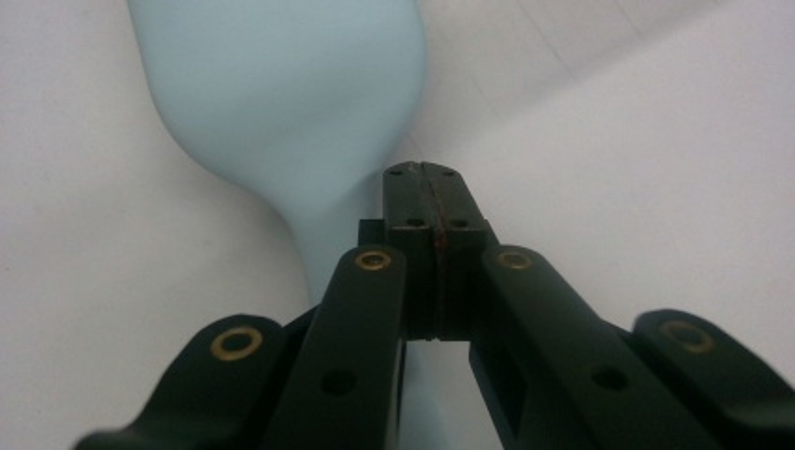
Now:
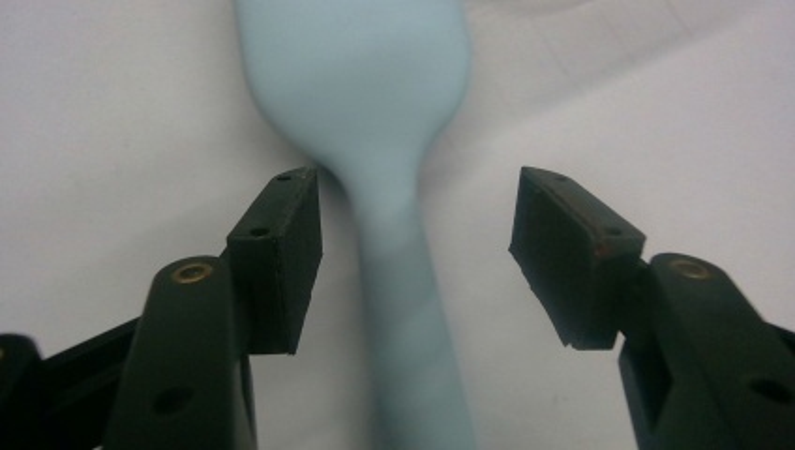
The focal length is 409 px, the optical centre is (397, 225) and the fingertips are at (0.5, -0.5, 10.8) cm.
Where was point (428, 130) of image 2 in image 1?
[380, 143]
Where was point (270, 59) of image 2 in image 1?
[175, 76]
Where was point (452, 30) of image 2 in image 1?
[402, 20]
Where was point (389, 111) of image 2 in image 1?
[328, 125]
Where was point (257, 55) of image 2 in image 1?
[159, 73]
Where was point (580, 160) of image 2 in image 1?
[580, 162]
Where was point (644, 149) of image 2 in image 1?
[657, 143]
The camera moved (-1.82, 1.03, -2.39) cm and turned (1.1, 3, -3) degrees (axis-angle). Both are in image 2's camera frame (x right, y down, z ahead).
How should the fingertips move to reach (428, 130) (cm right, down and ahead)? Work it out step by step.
Same point in image 1: (380, 143)
Lens distortion: small
Without the rotation = (380, 143) rotated by (-1.1, -3, 3) degrees = (363, 150)
Shift in x = 363 − 428 = -65 px
Pixels from centre = 363 − 397 = -34 px
Depth = (focal length × move right − pixels from centre × move ahead) ÷ shift = (409 × (-1.82) − (-34) × (-2.39)) ÷ (-65) = (-744.38 − 81.26) ÷ (-65) = -825.64 ÷ (-65) = 12.7 cm
Right of the camera = (x − centre x) × depth ÷ focal length = (428 − 397) × 12.7 ÷ 409 = 1.0 cm
Down from the camera = (y − centre y) × depth ÷ focal length = (130 − 225) × 12.7 ÷ 409 = -2.9 cm
Offset = (right, down, depth) − fingertips = (1.0, -2.9, 12.7) − (0.5, -0.5, 10.8) = (0.5, -2.4, 1.9) cm
Between the fingers? no
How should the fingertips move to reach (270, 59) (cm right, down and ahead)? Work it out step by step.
Same point in image 1: (175, 76)
Lens distortion: small
Without the rotation = (175, 76) rotated by (-1.1, -3, 3) degrees = (156, 68)
Shift in x = 156 − 270 = -114 px
Pixels from centre = 156 − 397 = -241 px
Depth = (focal length × move right − pixels from centre × move ahead) ÷ shift = (409 × (-1.82) − (-241) × (-2.39)) ÷ (-114) = (-744.38 − 575.99) ÷ (-114) = -1320.37 ÷ (-114) = 11.6 cm
Right of the camera = (x − centre x) × depth ÷ focal length = (270 − 397) × 11.6 ÷ 409 = -3.6 cm
Down from the camera = (y − centre y) × depth ÷ focal length = (59 − 225) × 11.6 ÷ 409 = -4.7 cm
Offset = (right, down, depth) − fingertips = (-3.6, -4.7, 11.6) − (0.5, -0.5, 10.8) = (-4.1, -4.2, 0.8) cm
Between the fingers? no
